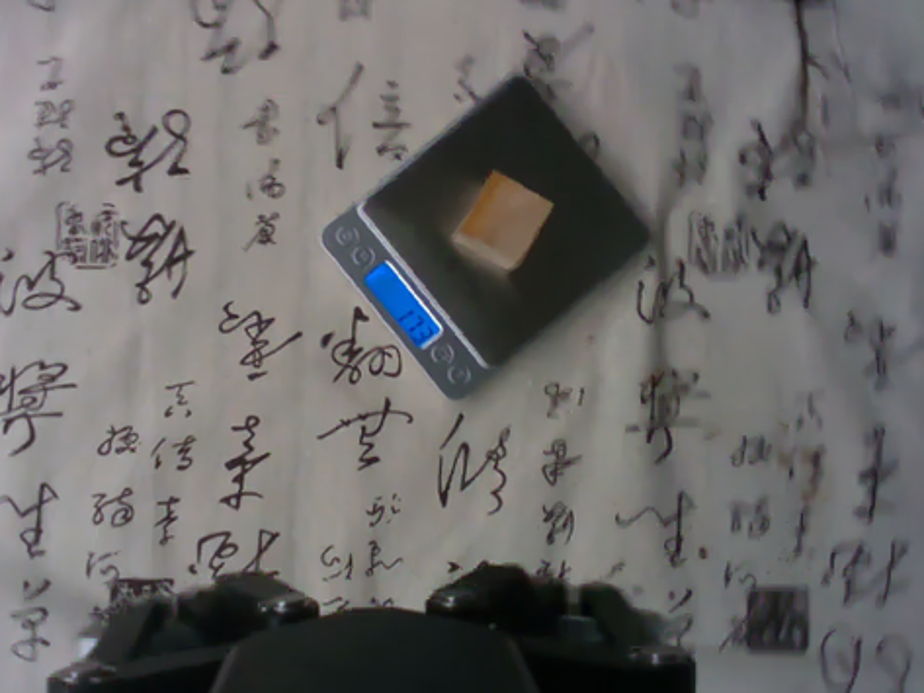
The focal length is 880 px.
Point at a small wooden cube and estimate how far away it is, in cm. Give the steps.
Location: (497, 231)
Edge pixels: (481, 258), (522, 187)
Span in the image = √((522 - 481)² + (258 - 187)²) = 82 px
True span ≈ 3.7 cm
Depth = focal length · true span / span in the image = 880 · 3.7 / 82 = 39.7 cm
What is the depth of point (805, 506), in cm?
42.9
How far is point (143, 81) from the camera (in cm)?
42.5
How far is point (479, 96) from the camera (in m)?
0.432
